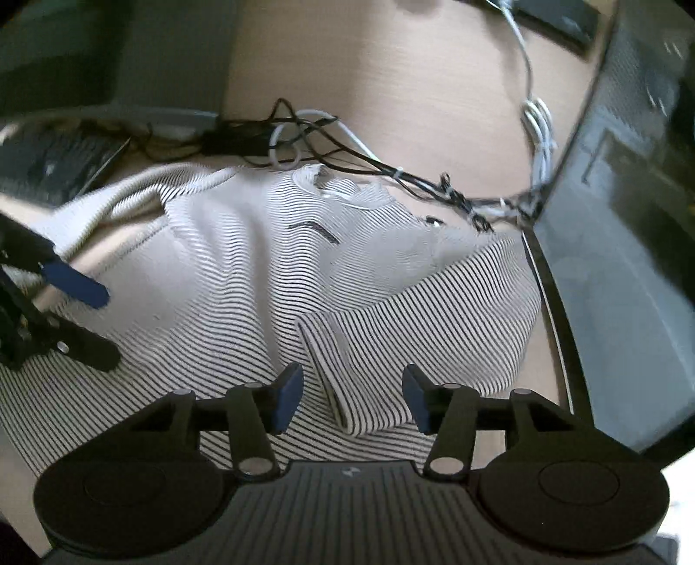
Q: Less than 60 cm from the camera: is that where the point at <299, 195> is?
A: Yep.
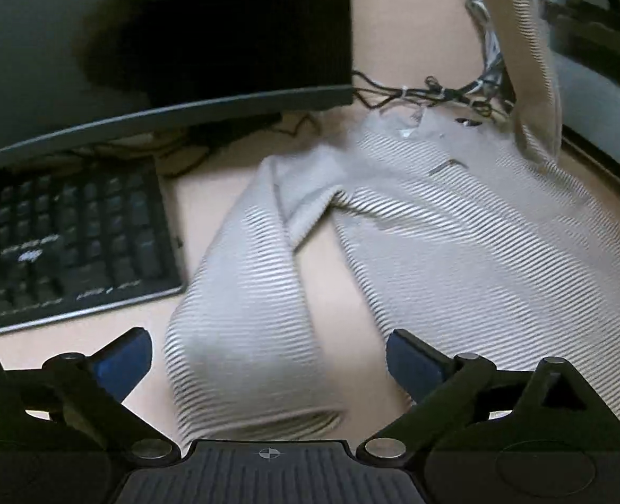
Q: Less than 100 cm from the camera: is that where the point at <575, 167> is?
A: Yep.
